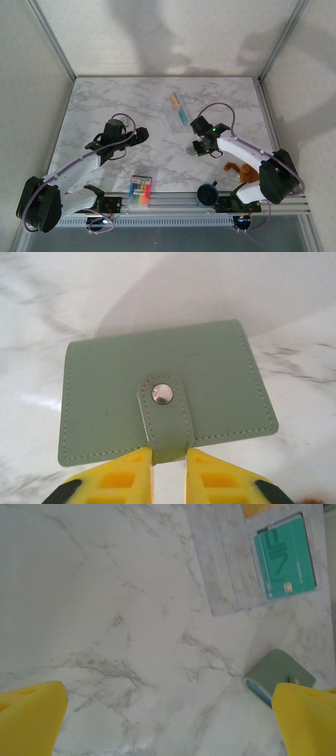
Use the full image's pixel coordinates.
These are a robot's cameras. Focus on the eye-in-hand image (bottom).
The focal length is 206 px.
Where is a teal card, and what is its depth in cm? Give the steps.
Pixel: (286, 564)
Edges: (277, 523), (293, 595)
Span in the image = √((293 − 277)² + (595 − 523)²) = 74 px
Real span ≈ 8.9 cm
Depth = focal length × real span ÷ span in the image = 206 × 8.9 ÷ 74 = 24.8 cm
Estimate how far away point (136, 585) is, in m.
0.210
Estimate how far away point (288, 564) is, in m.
0.247
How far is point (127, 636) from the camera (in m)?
0.200
